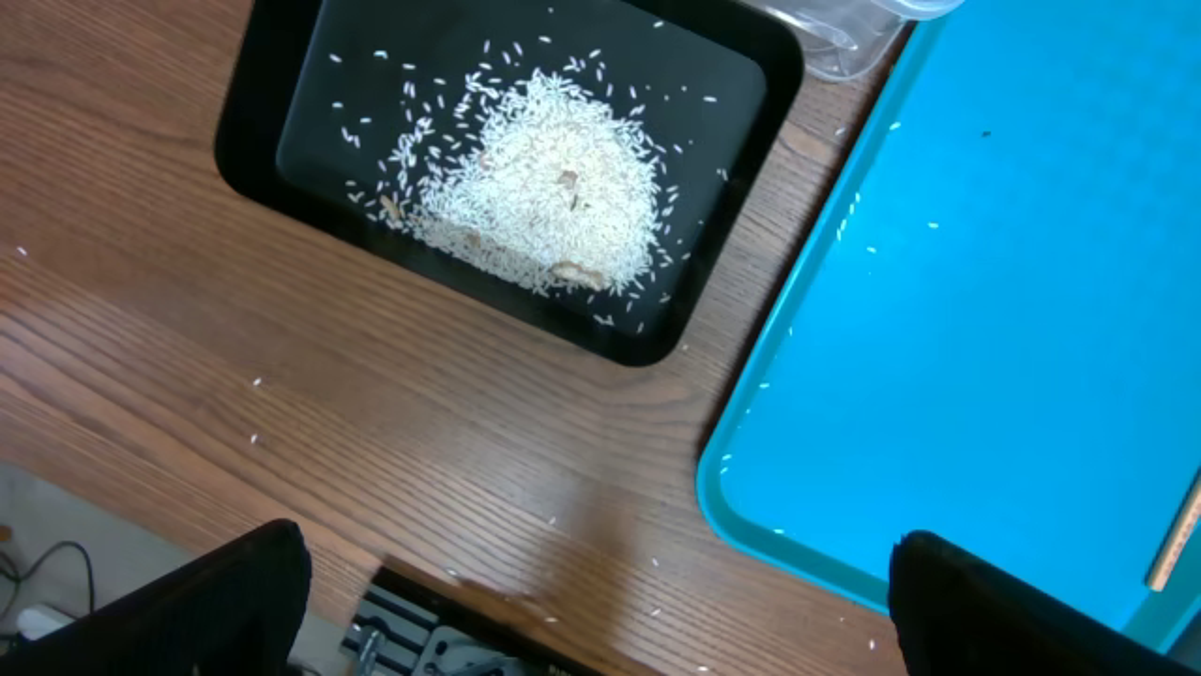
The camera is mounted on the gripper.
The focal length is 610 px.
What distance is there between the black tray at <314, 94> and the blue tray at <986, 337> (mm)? about 408 mm
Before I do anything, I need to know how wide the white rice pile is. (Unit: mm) about 114 mm
